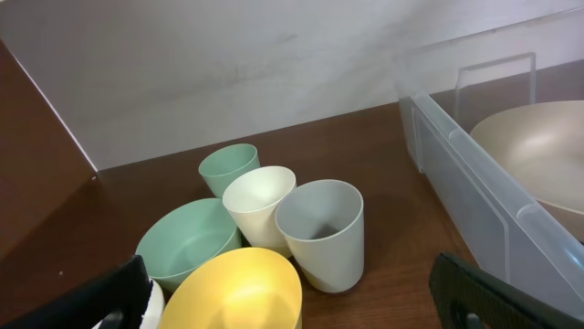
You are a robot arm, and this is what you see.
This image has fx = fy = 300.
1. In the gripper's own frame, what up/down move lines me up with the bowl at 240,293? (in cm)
17.0cm down
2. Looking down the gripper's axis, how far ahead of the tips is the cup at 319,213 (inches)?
~6.8in
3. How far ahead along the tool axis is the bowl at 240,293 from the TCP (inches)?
~5.3in
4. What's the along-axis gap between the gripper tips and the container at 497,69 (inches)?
~13.7in
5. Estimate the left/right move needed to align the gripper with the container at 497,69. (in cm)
28.0cm to the right
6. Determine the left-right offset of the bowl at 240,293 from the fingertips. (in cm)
5.1cm to the left
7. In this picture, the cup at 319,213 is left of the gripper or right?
right
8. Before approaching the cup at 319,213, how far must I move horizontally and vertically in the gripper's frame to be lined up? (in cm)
2.7cm to the right / 10.0cm down
